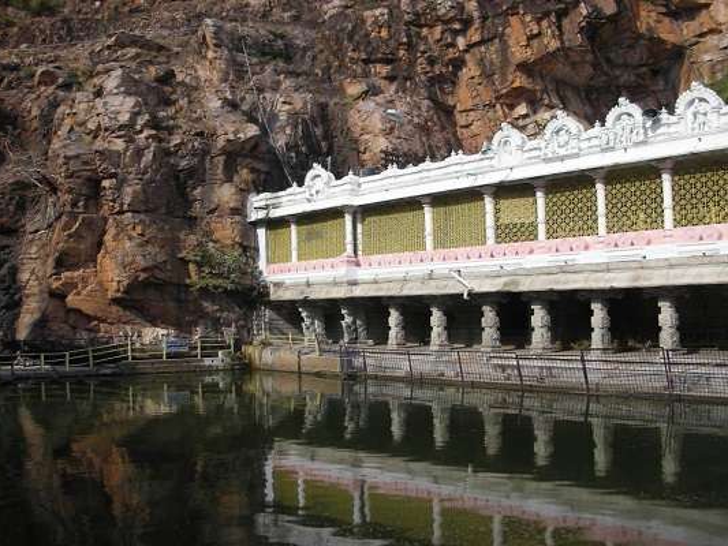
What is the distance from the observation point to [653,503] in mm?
11664

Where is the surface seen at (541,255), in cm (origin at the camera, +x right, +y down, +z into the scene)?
(567, -55, 2601)

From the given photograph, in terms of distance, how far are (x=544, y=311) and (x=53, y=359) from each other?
18.7 m

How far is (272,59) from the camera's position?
40990mm

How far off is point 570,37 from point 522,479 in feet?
93.7

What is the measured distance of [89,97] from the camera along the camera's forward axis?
116ft

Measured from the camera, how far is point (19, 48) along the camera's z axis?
140ft

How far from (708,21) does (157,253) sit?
2610 centimetres

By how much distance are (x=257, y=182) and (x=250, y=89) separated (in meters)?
5.54

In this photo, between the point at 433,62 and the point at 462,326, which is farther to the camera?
the point at 433,62

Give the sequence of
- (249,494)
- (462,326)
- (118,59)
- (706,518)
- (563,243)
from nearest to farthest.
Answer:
(706,518) → (249,494) → (563,243) → (462,326) → (118,59)

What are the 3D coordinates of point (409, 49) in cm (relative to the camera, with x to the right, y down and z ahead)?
(232, -1150, 4187)

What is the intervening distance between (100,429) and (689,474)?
13.2 meters

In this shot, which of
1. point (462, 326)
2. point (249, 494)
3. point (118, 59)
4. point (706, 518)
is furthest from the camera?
point (118, 59)

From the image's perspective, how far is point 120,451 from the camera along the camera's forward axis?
16735 millimetres

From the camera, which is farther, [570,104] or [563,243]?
[570,104]

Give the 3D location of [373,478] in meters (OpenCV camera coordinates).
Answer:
(0.16, 3.49, 13.82)

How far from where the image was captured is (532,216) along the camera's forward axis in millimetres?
26505

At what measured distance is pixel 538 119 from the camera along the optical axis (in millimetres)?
39299

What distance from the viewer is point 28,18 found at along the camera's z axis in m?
46.8

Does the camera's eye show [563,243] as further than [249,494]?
Yes

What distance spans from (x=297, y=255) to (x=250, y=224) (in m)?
2.93

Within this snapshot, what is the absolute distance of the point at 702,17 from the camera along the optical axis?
36580 millimetres
